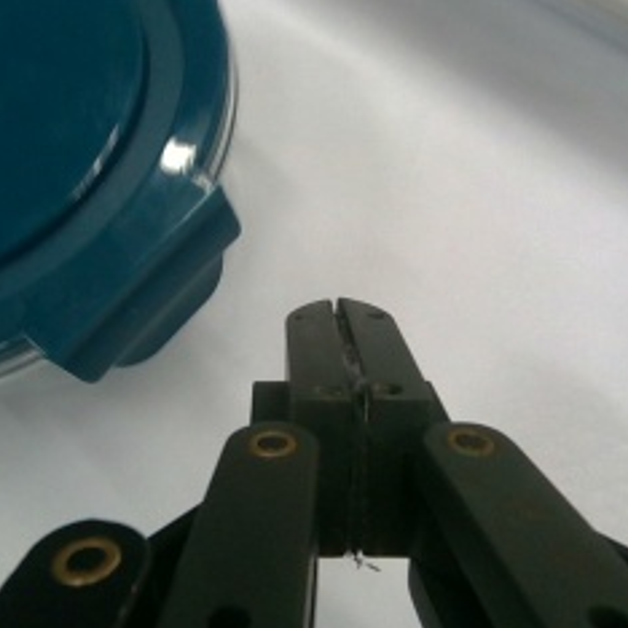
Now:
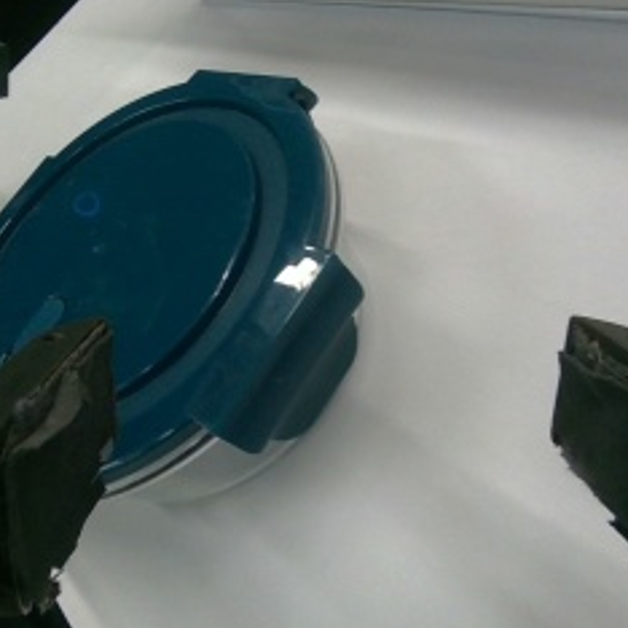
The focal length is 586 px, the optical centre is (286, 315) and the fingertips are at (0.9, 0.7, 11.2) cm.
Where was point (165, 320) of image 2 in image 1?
[7, 205]
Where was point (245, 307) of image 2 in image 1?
[109, 216]
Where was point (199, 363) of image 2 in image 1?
[45, 272]
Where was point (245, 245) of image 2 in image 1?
[121, 139]
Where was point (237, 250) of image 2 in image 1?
[110, 143]
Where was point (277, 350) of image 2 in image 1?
[137, 279]
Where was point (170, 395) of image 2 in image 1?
[3, 303]
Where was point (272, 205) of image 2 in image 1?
[160, 99]
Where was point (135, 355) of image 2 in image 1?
out of view
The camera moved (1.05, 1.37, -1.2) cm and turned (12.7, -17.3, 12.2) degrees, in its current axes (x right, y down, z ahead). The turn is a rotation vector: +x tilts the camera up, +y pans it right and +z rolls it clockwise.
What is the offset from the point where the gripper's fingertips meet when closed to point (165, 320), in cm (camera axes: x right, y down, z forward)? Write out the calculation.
Same point in image 1: (7, 205)
Lens distortion: small
Corrected for the turn = (7, 205) rotated by (-12.7, 17.3, -12.2) degrees = (201, 378)
Disparity in y = 378 − 320 = 58 px
Pixels from centre = 378 − 315 = 63 px
Depth = (focal length × move down − pixels from centre × move ahead) / disparity = (586 × 1.37 − 63 × (-1.2)) / 58 = (802.82 − (-75.6)) / 58 = 878.42 / 58 = 15.1 cm
Right of the camera = (x − centre x) × depth / focal length = (165 − 286) × 15.1 / 586 = -3.1 cm
Down from the camera = (y − centre y) × depth / focal length = (320 − 315) × 15.1 / 586 = 0.1 cm
Offset = (right, down, depth) − fingertips = (-3.1, 0.1, 15.1) − (0.9, 0.7, 11.2) = (-4.0, -0.6, 3.9) cm
Between the fingers? no
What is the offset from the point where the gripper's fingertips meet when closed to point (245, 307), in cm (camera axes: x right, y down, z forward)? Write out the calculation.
Same point in image 1: (109, 216)
Lens distortion: small
Corrected for the turn = (109, 216) rotated by (-12.7, 17.3, -12.2) degrees = (289, 367)
Disparity in y = 367 − 307 = 60 px
Pixels from centre = 367 − 315 = 52 px
Depth = (focal length × move down − pixels from centre × move ahead) / disparity = (586 × 1.37 − 52 × (-1.2)) / 60 = (802.82 − (-62.4)) / 60 = 865.22 / 60 = 14.4 cm
Right of the camera = (x − centre x) × depth / focal length = (245 − 286) × 14.4 / 586 = -1.0 cm
Down from the camera = (y − centre y) × depth / focal length = (307 − 315) × 14.4 / 586 = -0.2 cm
Offset = (right, down, depth) − fingertips = (-1.0, -0.2, 14.4) − (0.9, 0.7, 11.2) = (-1.9, -0.9, 3.2) cm
Between the fingers? no
